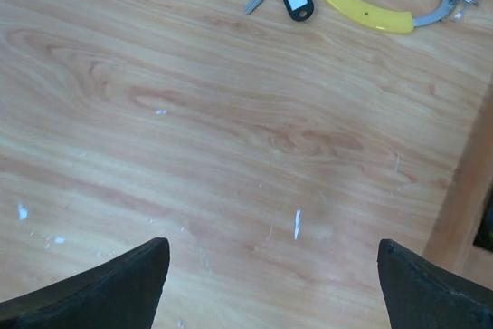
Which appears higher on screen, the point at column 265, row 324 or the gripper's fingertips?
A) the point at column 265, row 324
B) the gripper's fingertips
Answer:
B
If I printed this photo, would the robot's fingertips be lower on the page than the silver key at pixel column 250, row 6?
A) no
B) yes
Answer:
B
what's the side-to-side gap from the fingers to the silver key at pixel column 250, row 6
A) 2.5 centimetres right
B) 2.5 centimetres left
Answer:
B
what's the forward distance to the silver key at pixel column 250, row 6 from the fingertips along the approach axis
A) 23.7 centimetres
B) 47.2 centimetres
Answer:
A
